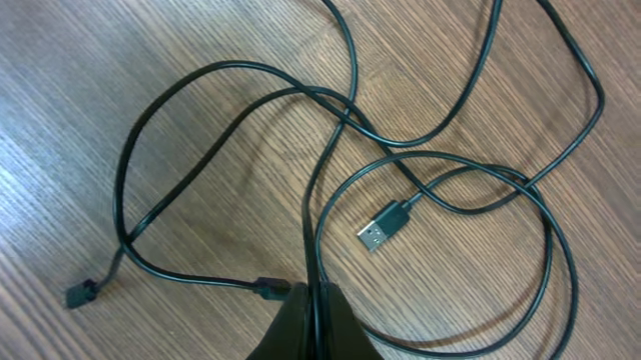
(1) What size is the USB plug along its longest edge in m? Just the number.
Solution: 0.037
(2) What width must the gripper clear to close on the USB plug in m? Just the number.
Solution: 0.014
